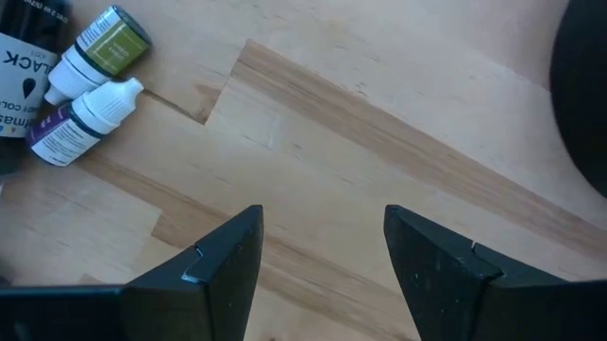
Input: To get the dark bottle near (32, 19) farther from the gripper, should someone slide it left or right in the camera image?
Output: left
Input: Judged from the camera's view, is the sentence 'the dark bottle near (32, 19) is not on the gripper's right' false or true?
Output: true
